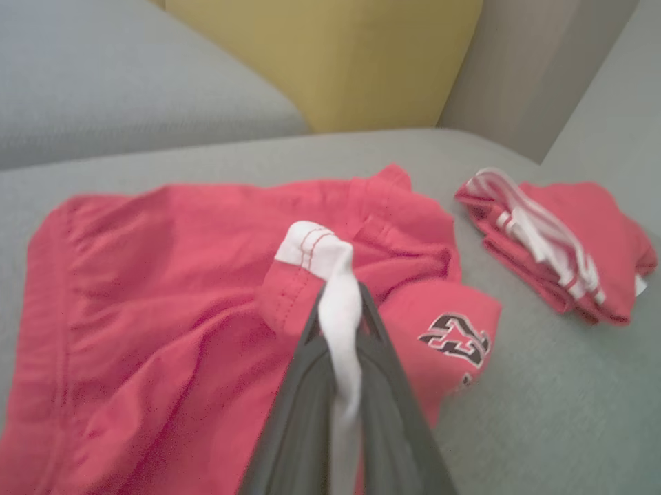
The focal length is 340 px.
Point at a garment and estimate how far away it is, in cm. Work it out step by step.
Pixel: (564, 238)
Opposite edges: (488, 168), (635, 298)
Size in the image = √((635 − 488)² + (298 − 168)²) = 196 px
Physical size ≈ 14.7 cm
Depth = focal length × physical size / size in the image = 340 × 14.7 / 196 = 25.5 cm
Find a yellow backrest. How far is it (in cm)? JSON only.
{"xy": [361, 57], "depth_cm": 55.7}
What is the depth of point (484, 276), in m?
0.26
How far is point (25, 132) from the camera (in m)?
0.36
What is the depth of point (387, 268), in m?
0.20
